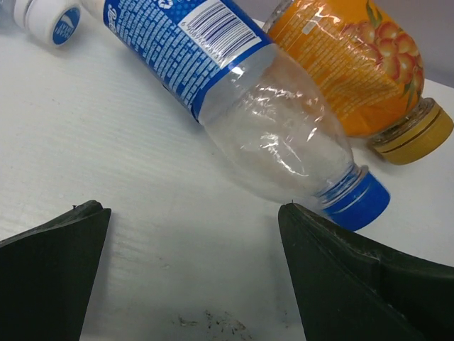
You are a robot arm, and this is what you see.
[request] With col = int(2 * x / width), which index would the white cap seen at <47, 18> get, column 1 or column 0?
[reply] column 0
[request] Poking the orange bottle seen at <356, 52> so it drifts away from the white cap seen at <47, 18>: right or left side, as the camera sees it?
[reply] left
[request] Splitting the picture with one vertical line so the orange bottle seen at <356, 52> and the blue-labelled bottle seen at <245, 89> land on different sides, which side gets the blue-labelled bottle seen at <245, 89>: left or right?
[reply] left
